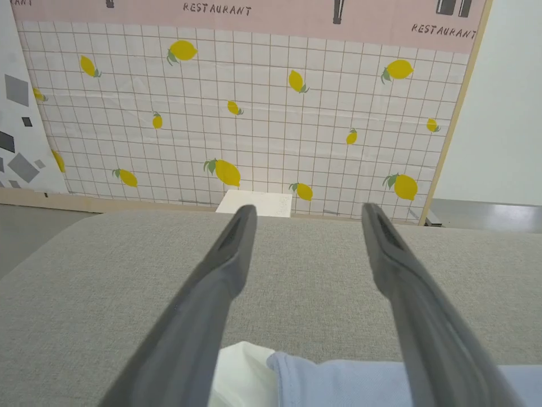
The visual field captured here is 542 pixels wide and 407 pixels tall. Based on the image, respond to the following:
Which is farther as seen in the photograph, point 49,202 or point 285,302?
point 49,202

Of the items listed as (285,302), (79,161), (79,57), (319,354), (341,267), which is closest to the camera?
(319,354)

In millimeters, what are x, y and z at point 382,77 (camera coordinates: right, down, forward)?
(311, -355, 729)

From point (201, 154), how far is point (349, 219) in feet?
1.820

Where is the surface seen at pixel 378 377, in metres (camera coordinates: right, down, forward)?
(0.083, 0.135, 0.207)

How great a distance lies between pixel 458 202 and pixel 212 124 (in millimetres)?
1031

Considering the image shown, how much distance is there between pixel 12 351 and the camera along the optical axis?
0.779 ft

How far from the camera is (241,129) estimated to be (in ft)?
2.791

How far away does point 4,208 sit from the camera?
1.111m

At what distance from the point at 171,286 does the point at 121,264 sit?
0.078 metres

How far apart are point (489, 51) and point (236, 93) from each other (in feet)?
2.723

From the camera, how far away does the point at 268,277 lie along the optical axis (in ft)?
0.999

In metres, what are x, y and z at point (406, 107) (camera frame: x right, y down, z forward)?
(0.395, -0.283, 0.759)

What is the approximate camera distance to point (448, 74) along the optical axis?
703 mm

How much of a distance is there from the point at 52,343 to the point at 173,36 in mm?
757

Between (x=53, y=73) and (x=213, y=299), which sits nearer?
(x=213, y=299)

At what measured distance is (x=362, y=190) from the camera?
0.907m

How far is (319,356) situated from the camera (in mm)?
225

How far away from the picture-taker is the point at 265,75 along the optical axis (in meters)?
0.764

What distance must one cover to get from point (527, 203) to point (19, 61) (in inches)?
73.96

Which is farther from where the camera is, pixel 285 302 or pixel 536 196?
pixel 536 196

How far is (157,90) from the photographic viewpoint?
0.819 meters

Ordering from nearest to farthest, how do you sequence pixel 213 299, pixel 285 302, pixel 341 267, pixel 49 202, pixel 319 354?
pixel 213 299 → pixel 319 354 → pixel 285 302 → pixel 341 267 → pixel 49 202
